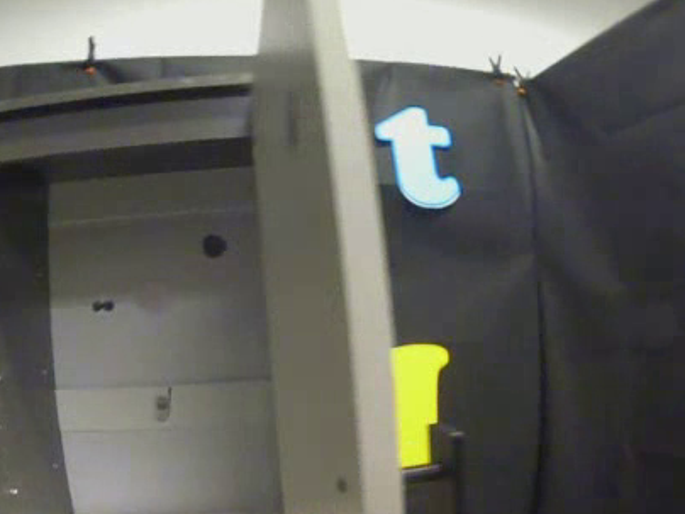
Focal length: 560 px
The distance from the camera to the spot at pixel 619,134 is 40.9 inches.
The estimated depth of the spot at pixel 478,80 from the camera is 52.1 inches.
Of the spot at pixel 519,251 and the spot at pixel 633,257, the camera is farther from the spot at pixel 519,251.
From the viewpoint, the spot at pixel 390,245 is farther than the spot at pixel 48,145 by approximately 23.5 inches.
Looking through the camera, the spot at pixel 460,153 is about 48.7 inches away.
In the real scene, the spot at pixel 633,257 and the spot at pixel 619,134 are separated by 11.7 inches, point to point.
